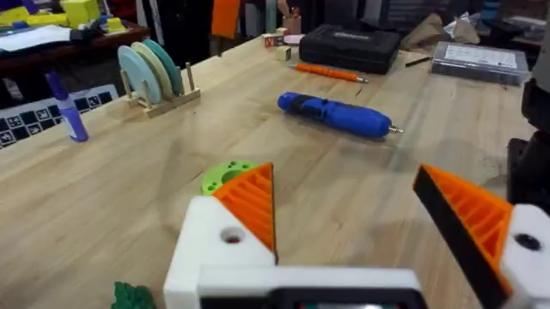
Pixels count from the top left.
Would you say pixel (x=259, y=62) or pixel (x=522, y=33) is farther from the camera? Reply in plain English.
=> Comparing pixel (x=259, y=62) with pixel (x=522, y=33), the object at greater depth is pixel (x=522, y=33).
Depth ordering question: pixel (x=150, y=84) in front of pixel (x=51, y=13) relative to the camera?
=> Yes.
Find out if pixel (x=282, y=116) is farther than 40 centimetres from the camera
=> Yes.
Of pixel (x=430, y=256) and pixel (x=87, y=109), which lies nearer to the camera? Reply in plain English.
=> Between pixel (x=430, y=256) and pixel (x=87, y=109), the one that comes first in depth is pixel (x=430, y=256).
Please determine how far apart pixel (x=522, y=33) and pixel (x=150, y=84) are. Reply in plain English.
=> The distance from pixel (x=522, y=33) to pixel (x=150, y=84) is 139.6 centimetres.
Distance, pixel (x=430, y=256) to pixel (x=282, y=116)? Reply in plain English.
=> A string stretched from pixel (x=430, y=256) to pixel (x=282, y=116) would measure 34.8 centimetres.
